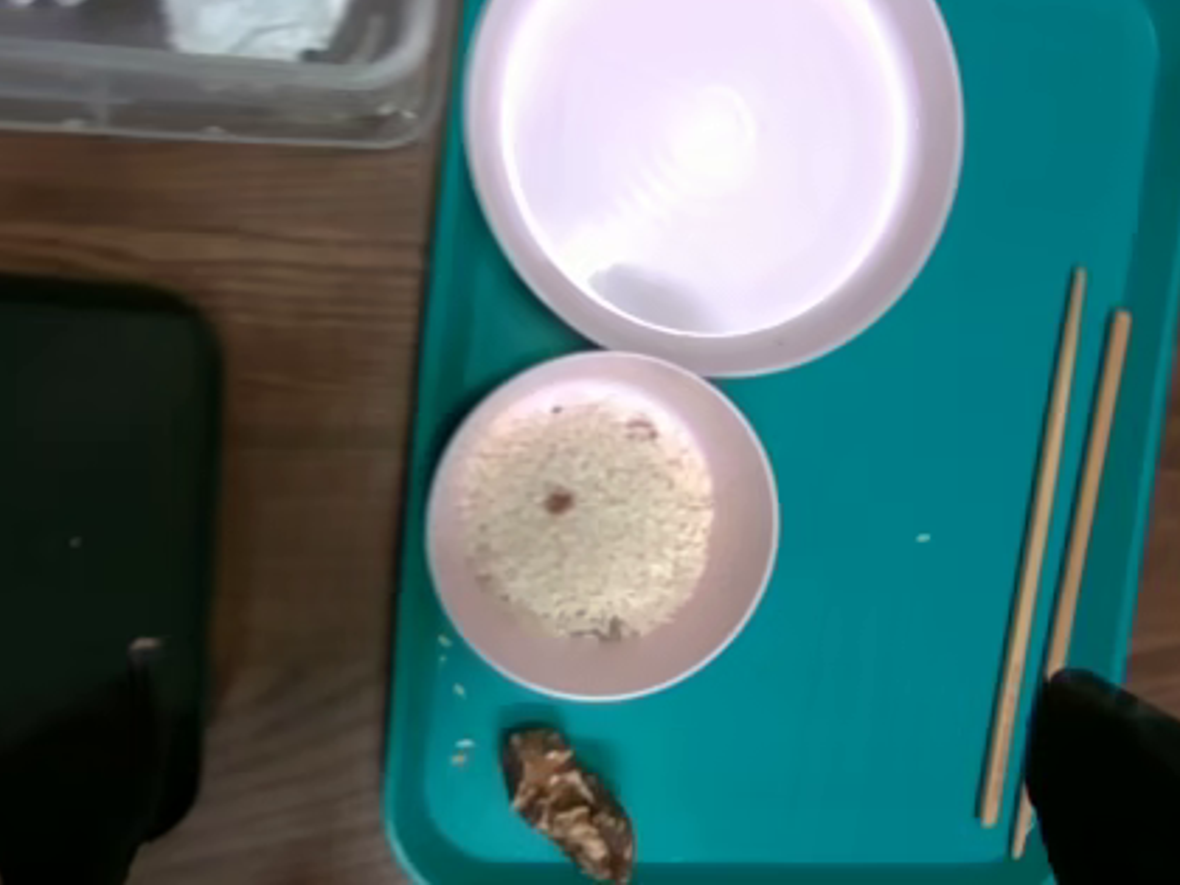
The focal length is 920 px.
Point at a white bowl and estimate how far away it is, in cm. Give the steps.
Pixel: (715, 108)
Edge pixels: (464, 125), (962, 125)
Span in the image = 962 - 464 = 498 px
Physical span ~ 18.8 cm
Depth = focal length * physical span / span in the image = 920 * 18.8 / 498 = 34.7 cm
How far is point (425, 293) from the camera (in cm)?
33.8
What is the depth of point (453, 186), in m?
0.325
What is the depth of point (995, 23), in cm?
36.9
